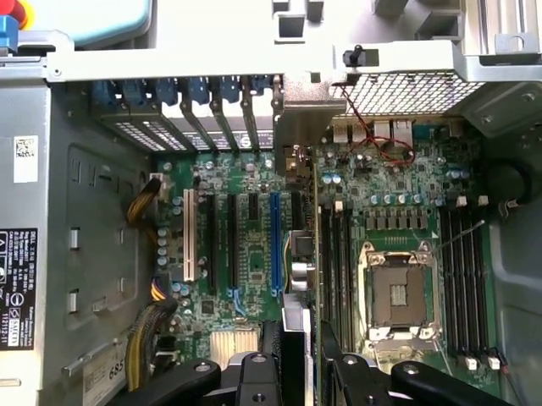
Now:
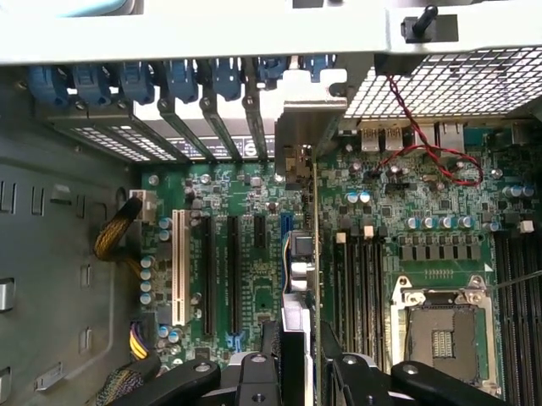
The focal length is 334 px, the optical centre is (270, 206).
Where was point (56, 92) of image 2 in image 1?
[109, 97]
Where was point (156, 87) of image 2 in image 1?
[179, 93]
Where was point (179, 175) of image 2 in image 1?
[188, 162]
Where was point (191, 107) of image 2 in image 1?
[204, 108]
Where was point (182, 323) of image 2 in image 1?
[192, 279]
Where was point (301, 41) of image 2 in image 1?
[278, 66]
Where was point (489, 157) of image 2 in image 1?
[436, 148]
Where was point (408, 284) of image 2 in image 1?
[371, 248]
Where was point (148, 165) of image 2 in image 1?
[163, 154]
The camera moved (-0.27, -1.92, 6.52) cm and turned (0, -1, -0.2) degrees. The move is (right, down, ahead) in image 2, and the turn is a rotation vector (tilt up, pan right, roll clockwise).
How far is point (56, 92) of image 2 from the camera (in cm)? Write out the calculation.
Same point in image 1: (109, 97)
Lens distortion: small
With the camera's turn undone = (109, 97) rotated by (0, 1, 0.2) degrees = (117, 97)
Parallax in x = 117 - 56 = 61 px
Pixels from centre = 117 - 270 = -153 px
Depth = (focal length * move right - pixels from centre * move ahead) / parallax = (334 * (-0.27) - (-153) * 6.52) / 61 = (-90.18 - (-997.56)) / 61 = 907.38 / 61 = 14.9 cm
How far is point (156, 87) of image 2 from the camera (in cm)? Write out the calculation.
Same point in image 1: (179, 93)
Lens distortion: small
With the camera's turn undone = (179, 93) rotated by (0, 1, 0.2) degrees = (186, 93)
Parallax in x = 186 - 156 = 30 px
Pixels from centre = 186 - 270 = -84 px
Depth = (focal length * move right - pixels from centre * move ahead) / parallax = (334 * (-0.27) - (-84) * 6.52) / 30 = (-90.18 - (-547.68)) / 30 = 457.5 / 30 = 15.2 cm
